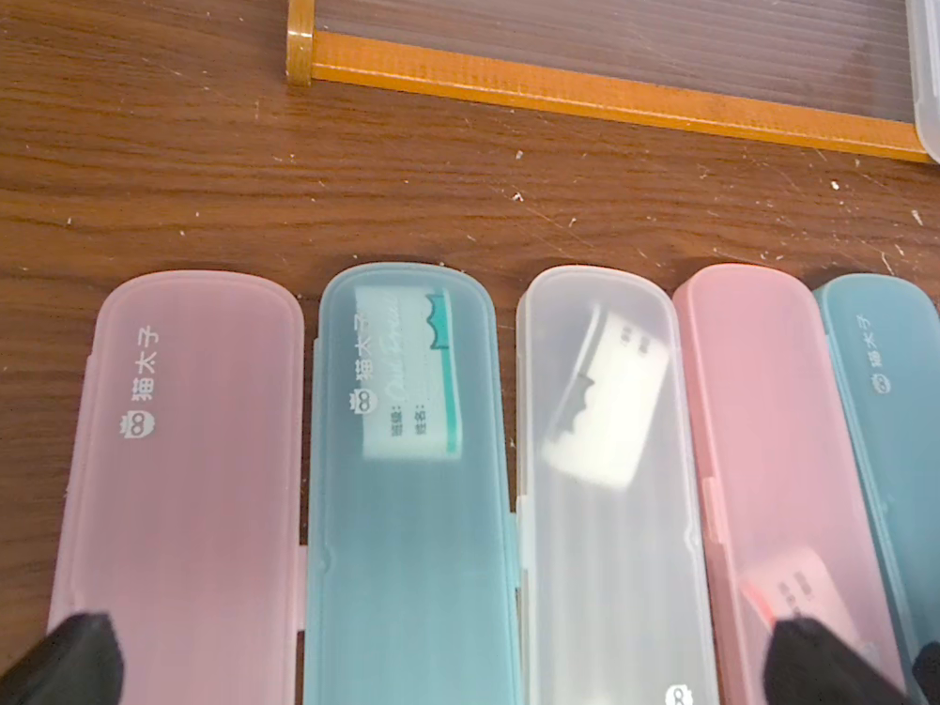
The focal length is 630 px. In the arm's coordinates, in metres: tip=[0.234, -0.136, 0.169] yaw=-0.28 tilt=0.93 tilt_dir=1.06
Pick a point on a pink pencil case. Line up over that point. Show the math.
Pink pencil case: at (182, 554)
Where the gripper would land: (348, 604)
Error right in the picture ≈ -0.055 m
Error up in the picture ≈ 0.015 m
Picture right, in the arm's axes = (cos(yaw), sin(yaw)) = (cos(-0.28), sin(-0.28)) = (0.961, -0.276)
Picture up, in the arm's axes = (-sin(yaw), cos(yaw)) = (0.276, 0.961)
Move = error right × picture right + error up × picture up = -0.055 × (0.961, -0.276) + 0.015 × (0.276, 0.961) = (-0.049, 0.030) m
Goal = tip + move = (0.234, -0.136) + (-0.049, 0.030) = (0.185, -0.106) m
Length of the move = √((-0.049)² + 0.030²) = 0.057 m
Lined up before moving (within 0.02 m)? 0.057 ≥ 0.02, so no
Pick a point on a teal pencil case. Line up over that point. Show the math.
Teal pencil case: at (414, 698)
Where the gripper would land: (348, 604)
Error right in the picture ≈ 0.024 m
Error up in the picture ≈ -0.026 m
Picture right, in the arm's axes = (cos(yaw), sin(yaw)) = (cos(-0.28), sin(-0.28)) = (0.961, -0.276)
Picture up, in the arm's axes = (-sin(yaw), cos(yaw)) = (0.276, 0.961)
Move = error right × picture right + error up × picture up = 0.024 × (0.961, -0.276) + (-0.026) × (0.276, 0.961) = (0.016, -0.032) m
Goal = tip + move = (0.234, -0.136) + (0.016, -0.032) = (0.250, -0.168) m
Length of the move = √(0.016² + (-0.032)²) = 0.036 m
Lined up before moving (within 0.02 m)? 0.036 ≥ 0.02, so no
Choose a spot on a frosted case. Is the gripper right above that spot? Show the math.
Frosted case: at (621, 666)
Where the gripper would land: (348, 604)
Error right in the picture ≈ 0.100 m
Error up in the picture ≈ -0.020 m
Picture right, in the arm's axes = (cos(yaw), sin(yaw)) = (cos(-0.28), sin(-0.28)) = (0.961, -0.276)
Picture up, in the arm's axes = (-sin(yaw), cos(yaw)) = (0.276, 0.961)
Move = error right × picture right + error up × picture up = 0.100 × (0.961, -0.276) + (-0.020) × (0.276, 0.961) = (0.091, -0.047) m
Goal = tip + move = (0.234, -0.136) + (0.091, -0.047) = (0.325, -0.183) m
Length of the move = √(0.091² + (-0.047)²) = 0.102 m
Lined up (within 0.02 m)? 0.102 ≥ 0.02, so no
